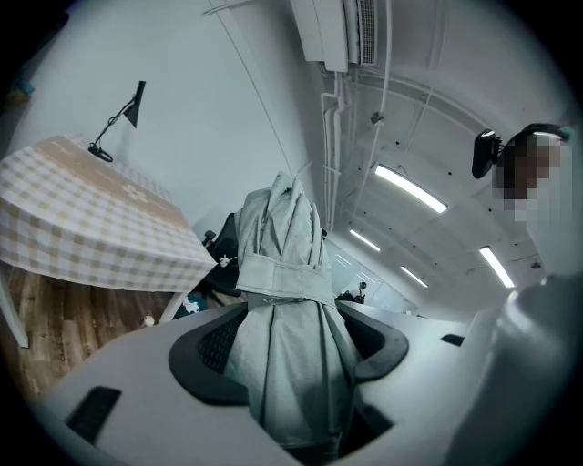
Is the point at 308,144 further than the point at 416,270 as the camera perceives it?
No

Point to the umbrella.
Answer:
(286, 263)

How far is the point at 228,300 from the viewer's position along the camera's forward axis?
1.352 metres

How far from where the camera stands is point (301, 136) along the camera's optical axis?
6.626 feet

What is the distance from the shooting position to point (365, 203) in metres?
3.933

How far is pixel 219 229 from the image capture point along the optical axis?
6.245 ft

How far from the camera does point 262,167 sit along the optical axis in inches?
72.90

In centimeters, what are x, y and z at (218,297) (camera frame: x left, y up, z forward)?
(79.6, -69.5, 131.8)

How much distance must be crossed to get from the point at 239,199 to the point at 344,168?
219.6cm

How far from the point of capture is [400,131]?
63.26 inches

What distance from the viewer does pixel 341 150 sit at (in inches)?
83.44

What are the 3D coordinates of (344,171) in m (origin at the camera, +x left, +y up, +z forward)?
(-1.146, 1.335, 2.700)

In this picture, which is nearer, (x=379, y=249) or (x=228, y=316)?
(x=228, y=316)

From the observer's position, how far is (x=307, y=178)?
2.939 m

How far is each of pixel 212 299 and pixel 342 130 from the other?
9.618ft

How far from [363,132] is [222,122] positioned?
2425 mm

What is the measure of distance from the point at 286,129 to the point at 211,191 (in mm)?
1363
